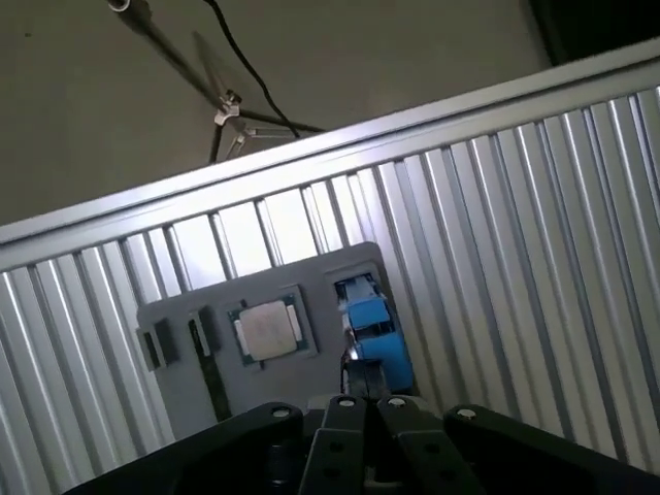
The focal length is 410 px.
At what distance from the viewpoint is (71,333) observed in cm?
33.7

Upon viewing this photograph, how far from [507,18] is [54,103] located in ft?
4.07

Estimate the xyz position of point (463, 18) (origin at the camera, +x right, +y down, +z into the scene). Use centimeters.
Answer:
(35.5, -62.2, 106.8)

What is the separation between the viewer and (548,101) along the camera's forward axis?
33.3 centimetres

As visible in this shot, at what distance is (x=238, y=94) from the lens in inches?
42.36

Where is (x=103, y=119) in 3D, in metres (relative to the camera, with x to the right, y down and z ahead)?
(-0.610, -0.364, 1.095)

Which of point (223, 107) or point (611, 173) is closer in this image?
point (611, 173)

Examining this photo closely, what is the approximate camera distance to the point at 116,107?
1.09 m

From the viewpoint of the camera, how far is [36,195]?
1.11 metres

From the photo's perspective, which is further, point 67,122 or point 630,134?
point 67,122

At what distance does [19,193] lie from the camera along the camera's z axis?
3.647ft

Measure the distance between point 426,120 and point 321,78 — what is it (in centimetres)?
82.3

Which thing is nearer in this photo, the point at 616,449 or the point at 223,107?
the point at 616,449

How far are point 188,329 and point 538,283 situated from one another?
11.11 inches

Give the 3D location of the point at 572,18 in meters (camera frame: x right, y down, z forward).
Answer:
(0.609, -0.589, 1.010)

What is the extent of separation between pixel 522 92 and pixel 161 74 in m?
1.03

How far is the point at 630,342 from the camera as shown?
33.7 centimetres

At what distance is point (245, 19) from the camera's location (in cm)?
106.5

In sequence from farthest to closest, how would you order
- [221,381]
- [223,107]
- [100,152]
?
[100,152], [223,107], [221,381]

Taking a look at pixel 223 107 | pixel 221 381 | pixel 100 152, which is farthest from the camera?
pixel 100 152

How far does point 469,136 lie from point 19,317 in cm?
40.2

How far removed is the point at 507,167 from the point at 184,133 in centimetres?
95.8

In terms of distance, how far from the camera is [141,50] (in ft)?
3.55
